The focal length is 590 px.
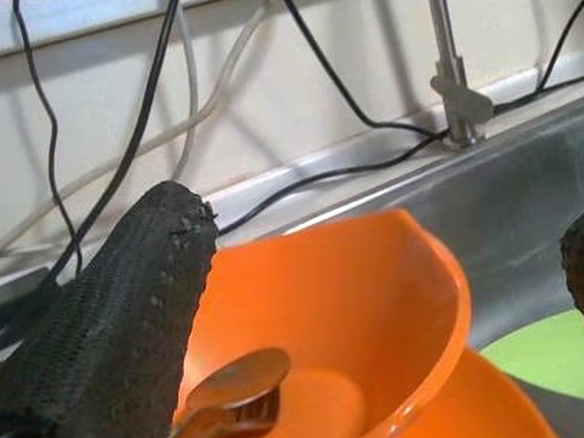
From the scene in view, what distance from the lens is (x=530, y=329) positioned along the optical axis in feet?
1.624

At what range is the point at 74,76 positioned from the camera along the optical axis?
1.583 feet

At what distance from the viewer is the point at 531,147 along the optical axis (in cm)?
54.5

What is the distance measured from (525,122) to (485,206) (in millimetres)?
119

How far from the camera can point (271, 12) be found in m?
0.535

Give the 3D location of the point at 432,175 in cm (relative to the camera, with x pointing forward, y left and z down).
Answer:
(51.9, -12.9, -4.0)

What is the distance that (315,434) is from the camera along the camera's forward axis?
0.809ft

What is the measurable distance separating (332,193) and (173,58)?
0.188 metres

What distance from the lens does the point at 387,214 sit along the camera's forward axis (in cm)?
27.8

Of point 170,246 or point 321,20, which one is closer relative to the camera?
point 170,246

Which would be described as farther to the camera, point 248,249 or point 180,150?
point 180,150

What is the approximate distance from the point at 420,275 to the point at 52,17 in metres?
0.358

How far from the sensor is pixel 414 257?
0.822ft

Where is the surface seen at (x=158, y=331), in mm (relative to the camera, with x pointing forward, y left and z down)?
(77, 17, 15)

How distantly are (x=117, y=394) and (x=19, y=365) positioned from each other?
0.011m

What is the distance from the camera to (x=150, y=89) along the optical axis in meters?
0.423

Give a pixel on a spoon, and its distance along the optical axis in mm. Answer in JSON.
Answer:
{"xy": [216, 395], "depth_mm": 251}

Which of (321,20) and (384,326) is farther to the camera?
(321,20)
